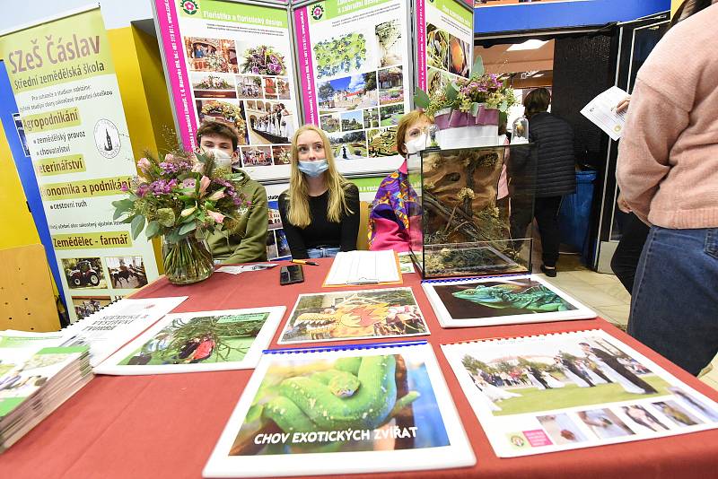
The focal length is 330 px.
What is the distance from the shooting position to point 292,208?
1.98 meters

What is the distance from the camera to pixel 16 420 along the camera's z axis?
52 cm

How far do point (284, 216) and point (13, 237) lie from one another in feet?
9.62

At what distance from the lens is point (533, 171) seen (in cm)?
109

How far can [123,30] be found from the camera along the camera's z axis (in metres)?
2.36

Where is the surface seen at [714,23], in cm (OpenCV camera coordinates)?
(86, -52, 78)

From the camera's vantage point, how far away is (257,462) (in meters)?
0.44

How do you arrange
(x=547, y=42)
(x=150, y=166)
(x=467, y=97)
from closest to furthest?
(x=467, y=97), (x=150, y=166), (x=547, y=42)

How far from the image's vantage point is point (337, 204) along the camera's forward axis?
1.98 m

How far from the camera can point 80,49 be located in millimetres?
2160

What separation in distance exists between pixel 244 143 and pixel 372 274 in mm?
1768

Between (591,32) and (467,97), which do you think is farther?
(591,32)

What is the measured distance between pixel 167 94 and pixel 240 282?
7.52ft

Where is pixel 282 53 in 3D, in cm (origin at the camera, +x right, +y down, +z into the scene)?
(-57, -138, 241)

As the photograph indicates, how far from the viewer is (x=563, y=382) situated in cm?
54

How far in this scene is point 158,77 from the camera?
258 cm

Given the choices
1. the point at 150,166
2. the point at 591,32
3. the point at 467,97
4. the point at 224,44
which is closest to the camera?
the point at 467,97

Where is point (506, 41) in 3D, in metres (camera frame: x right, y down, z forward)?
(1.51, -2.02, 3.33)

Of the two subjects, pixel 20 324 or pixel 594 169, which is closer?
pixel 20 324

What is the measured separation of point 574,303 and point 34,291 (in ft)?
6.98

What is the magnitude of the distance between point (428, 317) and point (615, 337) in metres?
0.39

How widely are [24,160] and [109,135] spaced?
151cm

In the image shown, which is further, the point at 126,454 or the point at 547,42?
the point at 547,42
